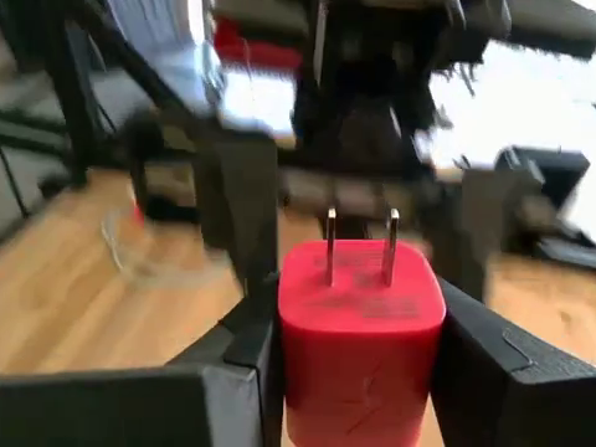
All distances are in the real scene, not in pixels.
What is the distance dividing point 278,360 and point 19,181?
0.576 meters

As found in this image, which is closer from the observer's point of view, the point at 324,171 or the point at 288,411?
the point at 288,411

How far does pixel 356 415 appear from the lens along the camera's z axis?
82 mm

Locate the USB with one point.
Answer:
(360, 324)

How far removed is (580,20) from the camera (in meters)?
0.678

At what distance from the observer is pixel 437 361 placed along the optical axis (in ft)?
0.266

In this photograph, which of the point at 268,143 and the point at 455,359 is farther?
the point at 268,143

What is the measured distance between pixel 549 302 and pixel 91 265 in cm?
52.0

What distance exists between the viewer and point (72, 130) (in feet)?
1.728

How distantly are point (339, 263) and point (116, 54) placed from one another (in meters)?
0.453

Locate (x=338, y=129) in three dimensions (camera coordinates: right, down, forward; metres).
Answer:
(0.016, -0.038, 0.162)

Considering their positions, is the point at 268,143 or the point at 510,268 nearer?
the point at 268,143

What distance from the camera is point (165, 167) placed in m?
0.165

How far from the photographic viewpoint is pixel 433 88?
0.165 metres

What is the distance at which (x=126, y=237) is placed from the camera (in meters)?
0.475

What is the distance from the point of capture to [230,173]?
0.137m

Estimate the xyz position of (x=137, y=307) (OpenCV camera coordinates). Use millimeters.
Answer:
(-158, 83, 408)

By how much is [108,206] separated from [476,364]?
520mm
